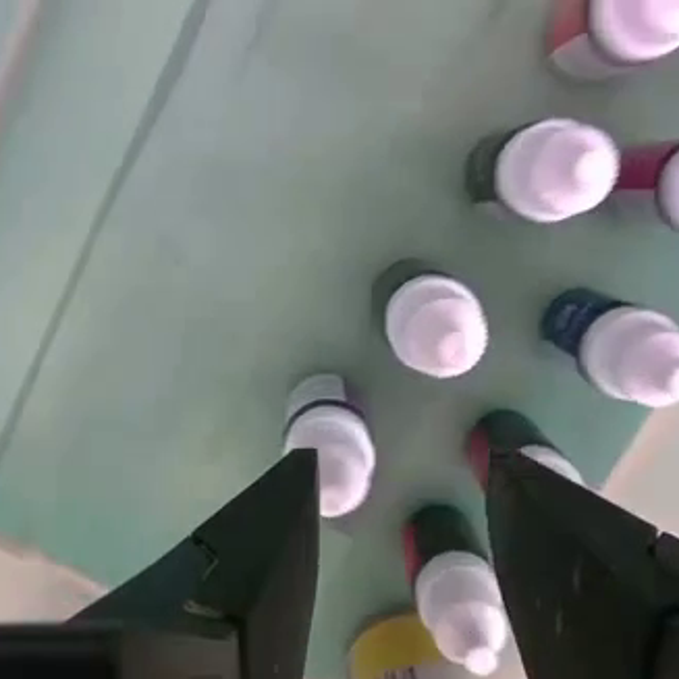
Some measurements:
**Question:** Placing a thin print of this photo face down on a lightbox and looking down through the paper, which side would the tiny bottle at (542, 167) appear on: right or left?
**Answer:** left

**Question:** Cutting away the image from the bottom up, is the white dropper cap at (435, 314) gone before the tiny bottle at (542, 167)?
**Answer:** yes

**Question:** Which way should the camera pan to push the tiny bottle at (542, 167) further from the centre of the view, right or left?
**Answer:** left

